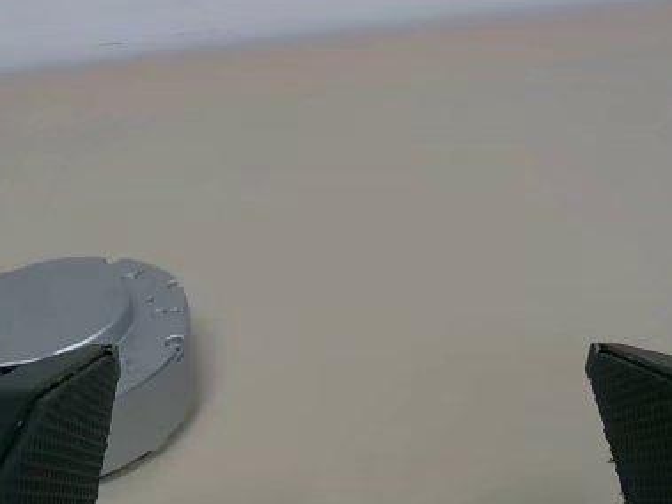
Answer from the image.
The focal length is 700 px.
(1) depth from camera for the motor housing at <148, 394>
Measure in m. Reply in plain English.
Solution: The depth is 0.193 m.
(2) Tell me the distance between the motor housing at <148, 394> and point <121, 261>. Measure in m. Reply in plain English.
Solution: My estimate is 0.064 m.
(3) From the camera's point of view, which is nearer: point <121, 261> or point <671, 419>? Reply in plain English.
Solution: Point <671, 419> is closest.
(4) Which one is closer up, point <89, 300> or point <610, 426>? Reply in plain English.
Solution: Going with point <610, 426>.
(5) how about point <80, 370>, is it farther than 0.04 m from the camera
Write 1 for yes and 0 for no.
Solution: 1
